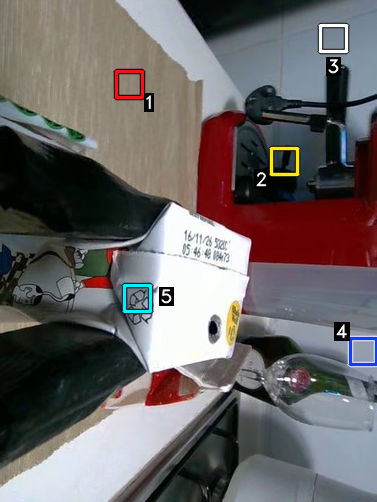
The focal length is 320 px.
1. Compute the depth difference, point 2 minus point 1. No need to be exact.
Roughly 25 centimeters.
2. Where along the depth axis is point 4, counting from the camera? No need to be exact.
I'd estimate 48 centimeters.
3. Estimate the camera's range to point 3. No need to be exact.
53 centimeters or so.
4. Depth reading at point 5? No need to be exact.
Point 5 sits about 7 centimeters away.
